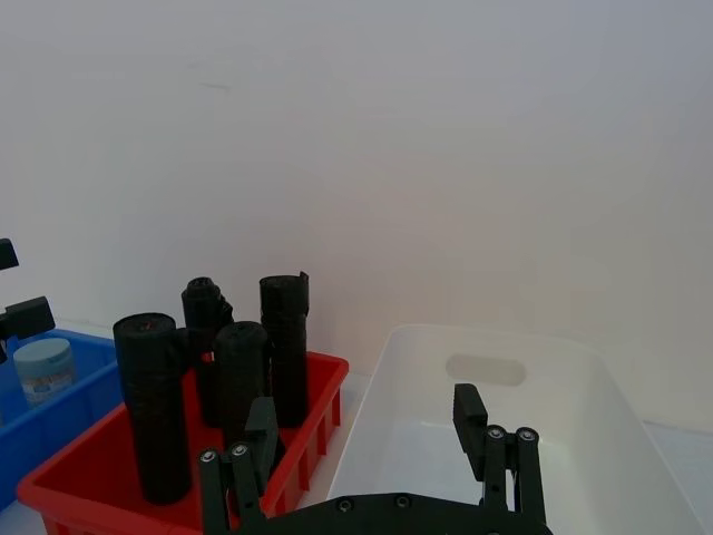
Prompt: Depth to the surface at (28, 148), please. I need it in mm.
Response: Approx. 612 mm.

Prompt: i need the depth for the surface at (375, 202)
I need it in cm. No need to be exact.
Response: Approx. 50 cm.

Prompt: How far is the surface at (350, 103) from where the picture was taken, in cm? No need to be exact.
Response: Approx. 47 cm.

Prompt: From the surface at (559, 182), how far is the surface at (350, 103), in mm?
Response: Approx. 233 mm.

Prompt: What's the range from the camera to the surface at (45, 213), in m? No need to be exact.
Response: Approx. 0.64 m.

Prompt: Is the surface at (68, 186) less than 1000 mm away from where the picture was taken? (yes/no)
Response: Yes.

